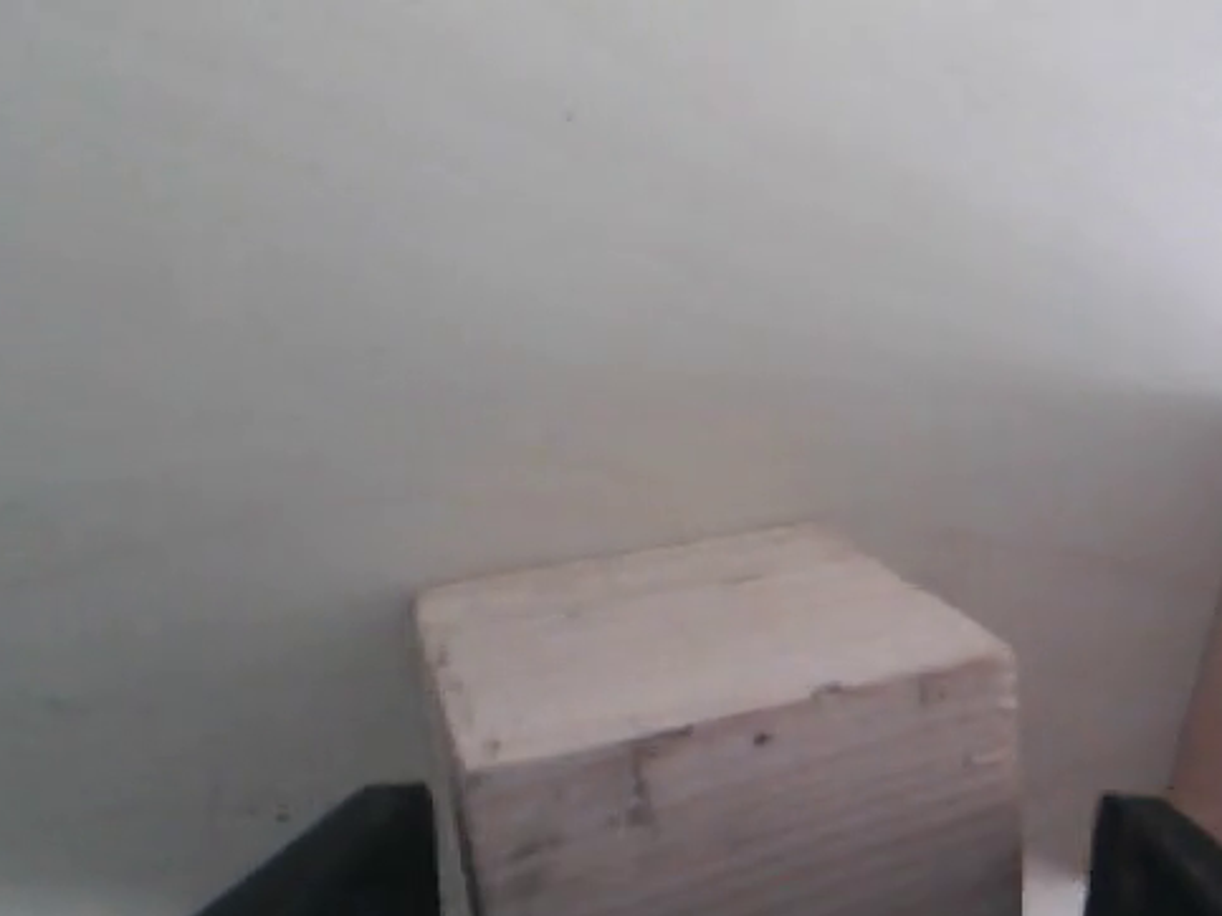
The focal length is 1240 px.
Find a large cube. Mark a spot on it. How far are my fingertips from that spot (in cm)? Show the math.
Where the fingertips would meet: pixel (781, 883), depth ≈ 12.0 cm
Large cube: pixel (732, 752), depth ≈ 10.7 cm
Ahead = object depth - fingertip depth = 10.7 - 12.0 = -1.3 cm
Right of the fingertips ≈ -0.4 cm
Down from the fingertips ≈ -1.5 cm
Distance = sqrt(ahead^2 + right^2 + down^2) = sqrt((-1.3)^2 + (-0.4)^2 + (-1.5)^2) = 2.0 cm
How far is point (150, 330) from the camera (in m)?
0.127
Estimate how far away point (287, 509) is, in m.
0.136
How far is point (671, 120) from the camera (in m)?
0.140
